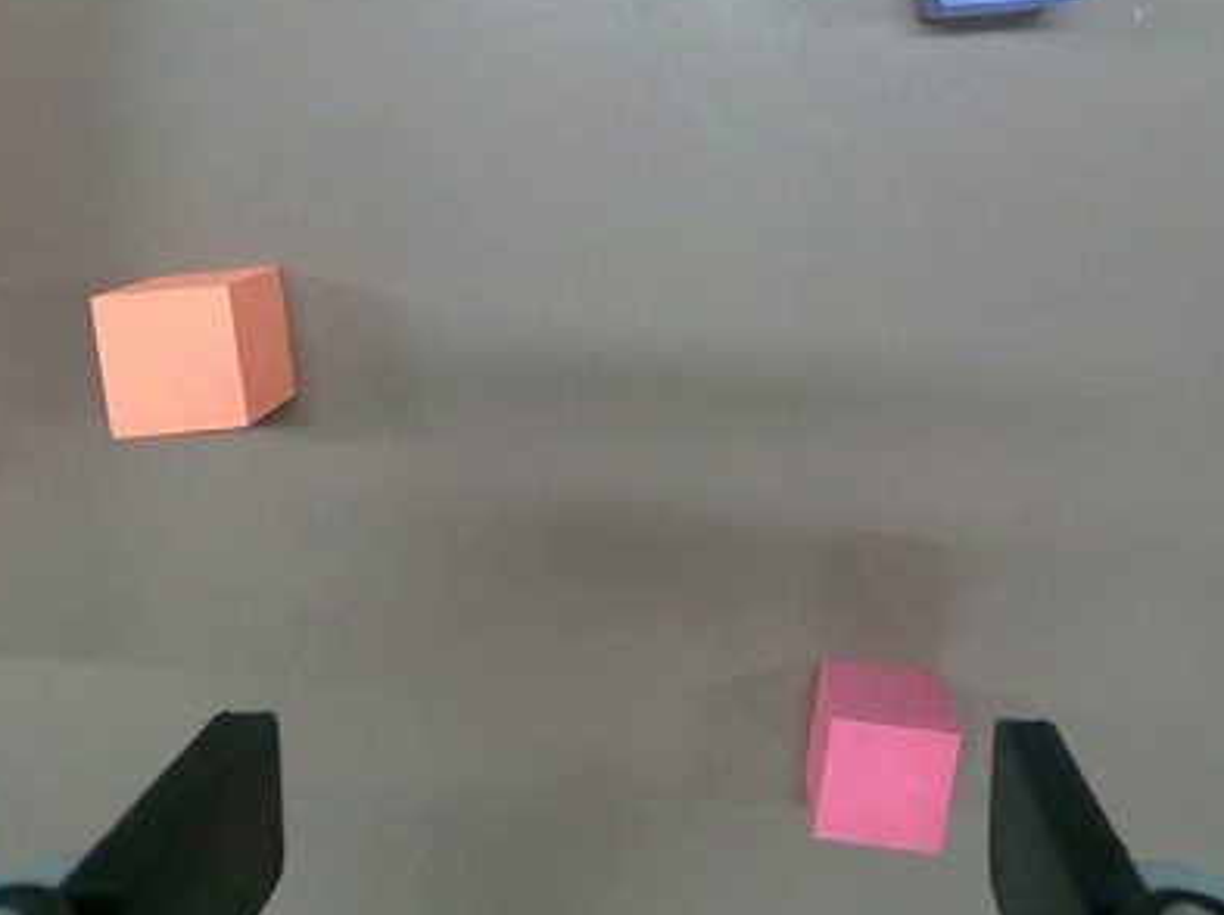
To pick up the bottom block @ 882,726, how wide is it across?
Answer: 2.5 in
